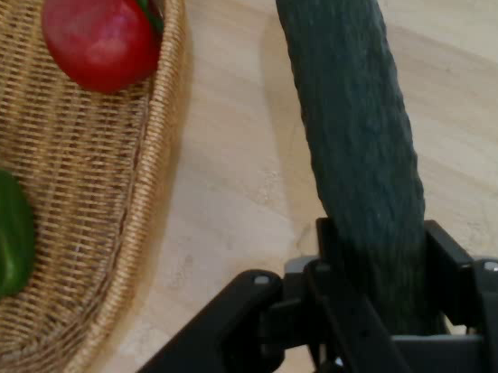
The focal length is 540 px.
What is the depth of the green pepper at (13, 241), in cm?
34.5
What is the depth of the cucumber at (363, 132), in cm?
16.4
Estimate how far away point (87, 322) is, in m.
0.339
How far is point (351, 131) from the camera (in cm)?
16.2
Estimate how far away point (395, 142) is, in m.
0.162
